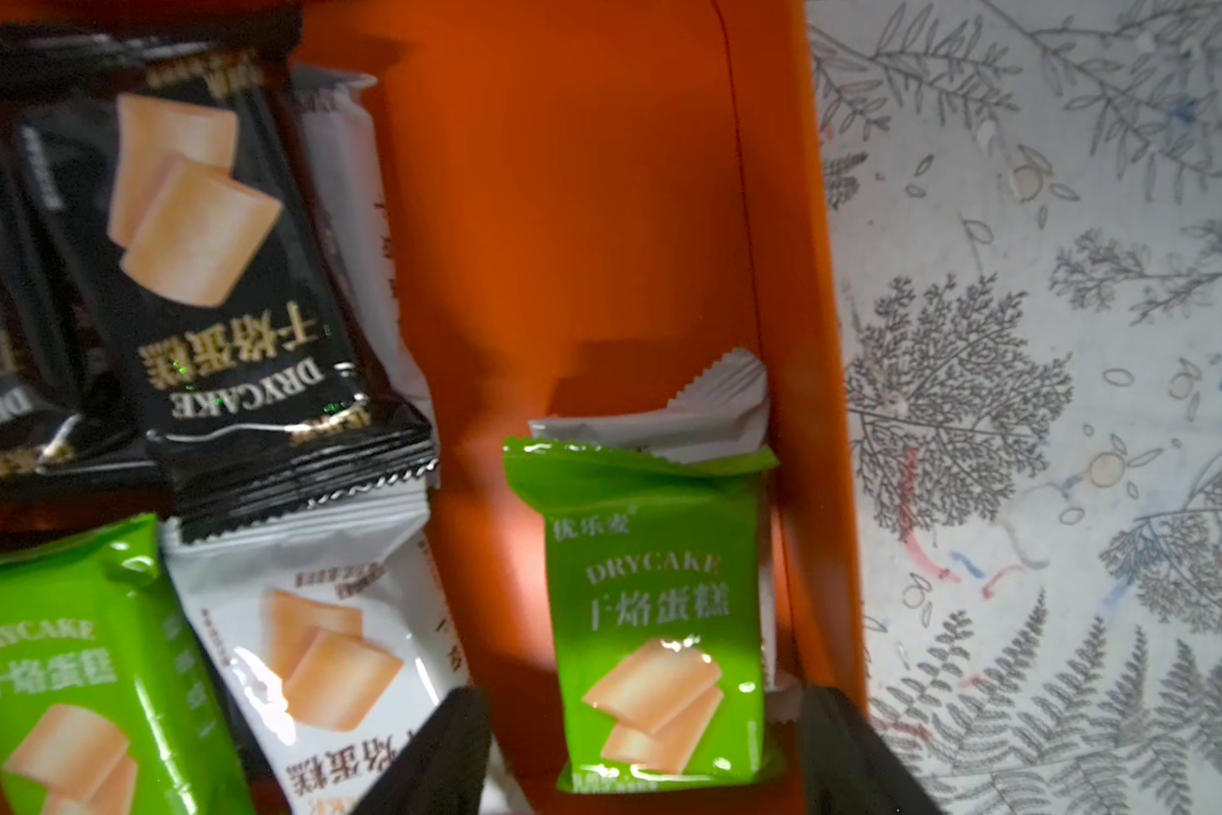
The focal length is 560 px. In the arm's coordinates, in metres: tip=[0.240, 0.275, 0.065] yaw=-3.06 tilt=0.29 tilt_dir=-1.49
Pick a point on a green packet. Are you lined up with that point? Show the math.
Green packet: at (648, 521)
Where the gripper would land: (647, 641)
Gap right in the picture: about 0.000 m
Gap up in the picture: about 0.025 m
Picture right, in the arm's axes = (cos(yaw), sin(yaw)) = (cos(-3.06), sin(-3.06)) = (-0.997, -0.082)
Picture up, in the arm's axes = (-sin(yaw), cos(yaw)) = (0.082, -0.997)
Move = gap right * picture right + gap up * picture up = 0.000 * (-0.997, -0.082) + 0.025 * (0.082, -0.997) = (0.002, -0.025) m
Target = tip + move = (0.240, 0.275) + (0.002, -0.025) = (0.242, 0.250) m
Length of the move = sqrt(0.002^2 + (-0.025)^2) = 0.025 m
Lined up (within 0.02 m)? 0.025 >= 0.02, so no
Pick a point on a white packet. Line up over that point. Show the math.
White packet: at (332, 567)
Where the gripper would land: (647, 641)
Gap right in the picture: about -0.063 m
Gap up in the picture: about 0.017 m
Picture right, in the arm's axes = (cos(yaw), sin(yaw)) = (cos(-3.06), sin(-3.06)) = (-0.997, -0.082)
Picture up, in the arm's axes = (-sin(yaw), cos(yaw)) = (0.082, -0.997)
Move = gap right * picture right + gap up * picture up = -0.063 * (-0.997, -0.082) + 0.017 * (0.082, -0.997) = (0.064, -0.012) m
Target = tip + move = (0.240, 0.275) + (0.064, -0.012) = (0.304, 0.263) m
Length of the move = sqrt(0.064^2 + (-0.012)^2) = 0.065 m
Lined up already (within 0.02 m)? 0.065 >= 0.02, so no
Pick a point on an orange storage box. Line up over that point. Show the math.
Orange storage box: at (581, 42)
Where the gripper would land: (647, 641)
Gap right in the picture: about -0.015 m
Gap up in the picture: about 0.117 m
Picture right, in the arm's axes = (cos(yaw), sin(yaw)) = (cos(-3.06), sin(-3.06)) = (-0.997, -0.082)
Picture up, in the arm's axes = (-sin(yaw), cos(yaw)) = (0.082, -0.997)
Move = gap right * picture right + gap up * picture up = -0.015 * (-0.997, -0.082) + 0.117 * (0.082, -0.997) = (0.025, -0.115) m
Target = tip + move = (0.240, 0.275) + (0.025, -0.115) = (0.265, 0.160) m
Length of the move = sqrt(0.025^2 + (-0.115)^2) = 0.118 m
Lined up already (within 0.02 m)? 0.118 >= 0.02, so no
